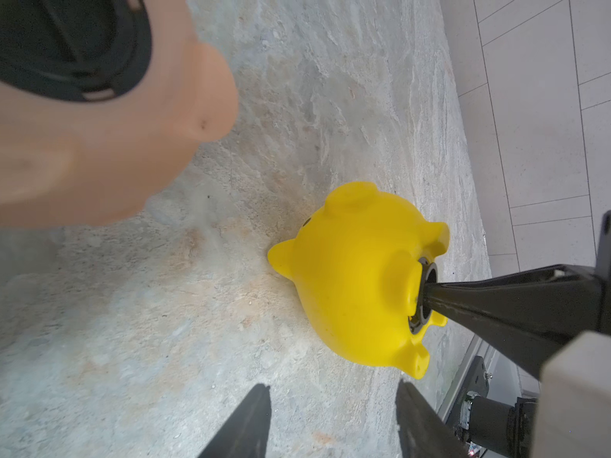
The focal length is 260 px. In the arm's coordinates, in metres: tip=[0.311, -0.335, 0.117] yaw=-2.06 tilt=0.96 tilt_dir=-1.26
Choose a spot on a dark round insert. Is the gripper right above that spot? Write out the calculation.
Dark round insert: at (63, 49)
Where the gripper would land: (224, 348)
Gap right in the picture ≈ -0.080 m
Gap up in the picture ≈ 0.090 m
Picture right, in the arm's axes = (cos(yaw), sin(yaw)) = (cos(-2.06), sin(-2.06)) = (-0.470, -0.883)
Picture up, in the arm's axes = (-sin(yaw), cos(yaw)) = (0.883, -0.470)
Move = gap right × picture right + gap up × picture up = -0.080 × (-0.470, -0.883) + 0.090 × (0.883, -0.470) = (0.117, 0.028) m
Target = tip + move = (0.311, -0.335) + (0.117, 0.028) = (0.428, -0.307) m
Length of the move = √(0.117² + 0.028²) = 0.120 m
Lined up (within 0.02 m)? 0.120 ≥ 0.02, so no
